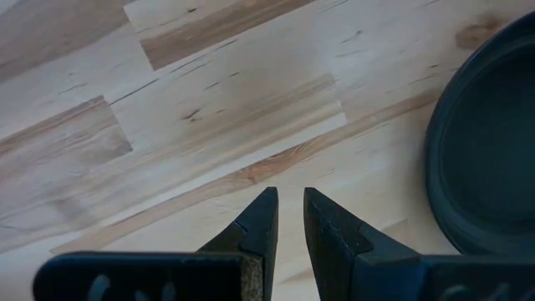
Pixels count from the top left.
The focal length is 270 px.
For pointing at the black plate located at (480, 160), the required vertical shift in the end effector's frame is down.
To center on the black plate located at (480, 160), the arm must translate right.
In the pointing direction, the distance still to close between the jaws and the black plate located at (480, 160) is 0.099 metres.
